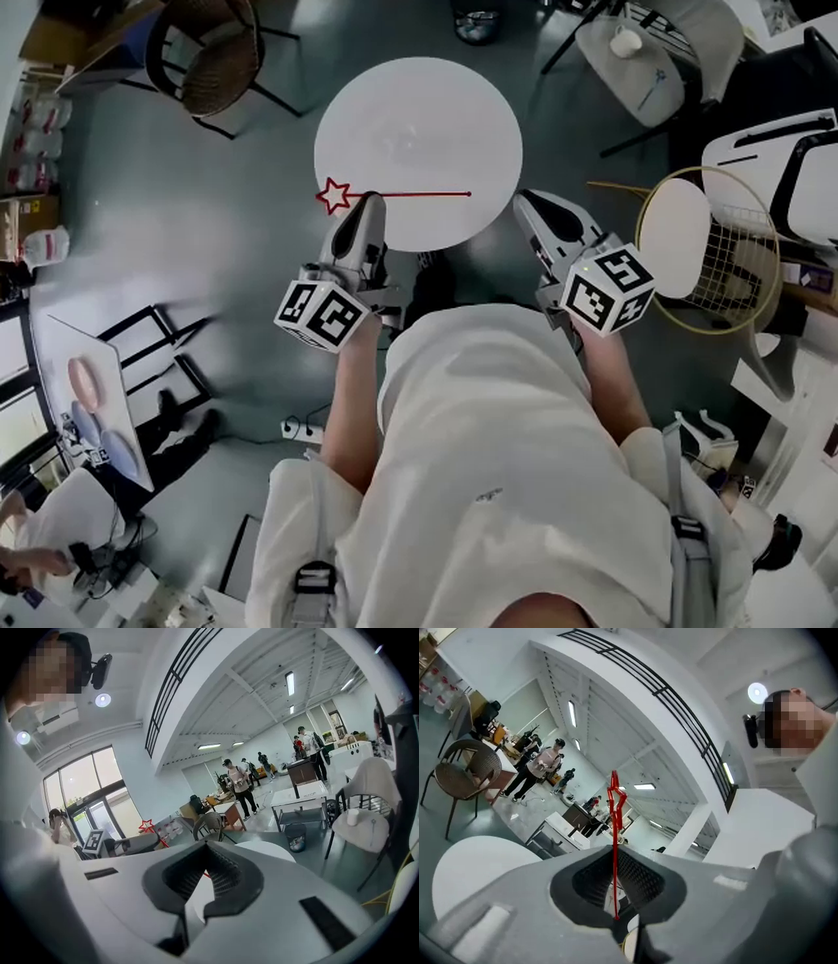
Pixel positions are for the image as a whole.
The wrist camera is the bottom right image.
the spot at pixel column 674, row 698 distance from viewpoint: 172.5 centimeters
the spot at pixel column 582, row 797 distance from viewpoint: 476.3 centimeters
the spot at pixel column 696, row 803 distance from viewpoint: 271.4 centimeters
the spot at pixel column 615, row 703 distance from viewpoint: 178.1 centimeters
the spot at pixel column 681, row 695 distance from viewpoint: 172.6 centimeters
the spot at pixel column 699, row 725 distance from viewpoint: 195.2 centimeters
